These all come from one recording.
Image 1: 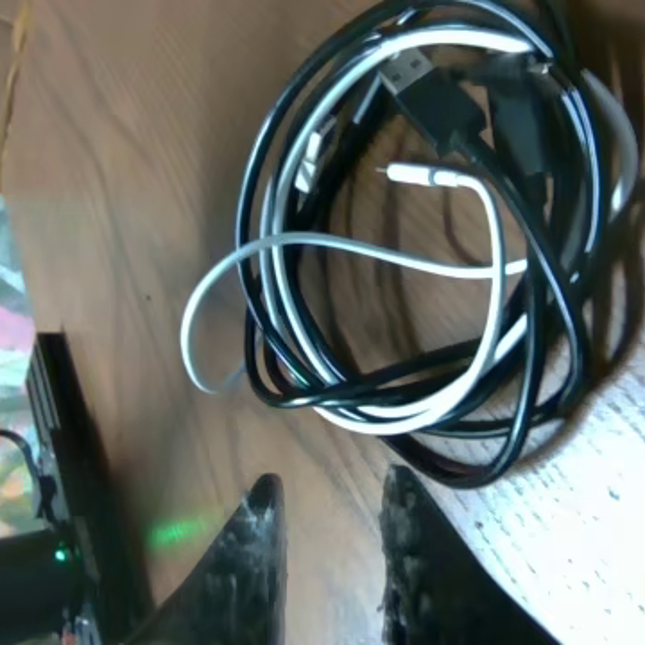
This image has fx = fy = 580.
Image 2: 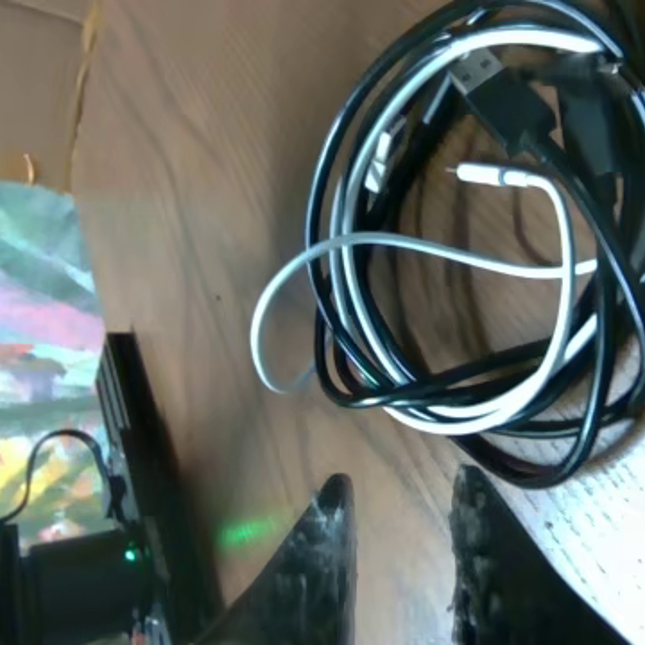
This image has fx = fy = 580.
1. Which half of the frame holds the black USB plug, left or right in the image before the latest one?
Right
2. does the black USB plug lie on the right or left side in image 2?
Right
